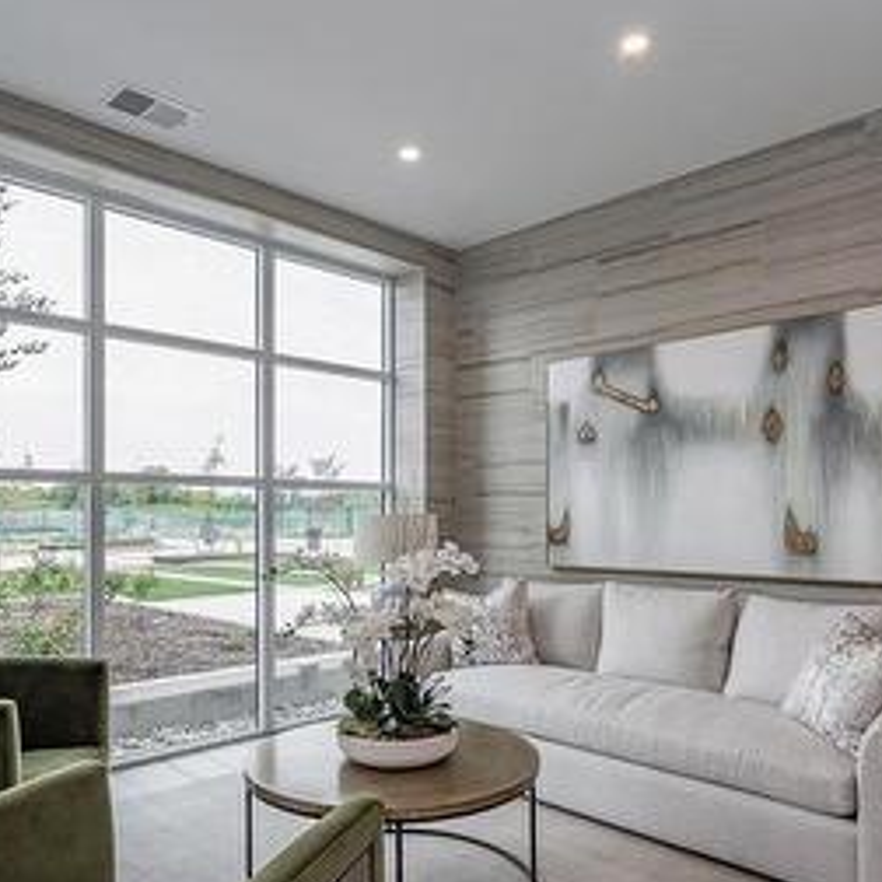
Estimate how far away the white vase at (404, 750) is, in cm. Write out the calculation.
Edge pixels: (339, 750), (457, 746)
True span ≈ 35.6 cm
Apparent span = √((457 - 339)² + (750 - 746)²) = 118 px
Focal length ≈ 780 px
Distance from the camera = focal length · true span / apparent span = 780 · 35.6 / 118 = 235.3 cm
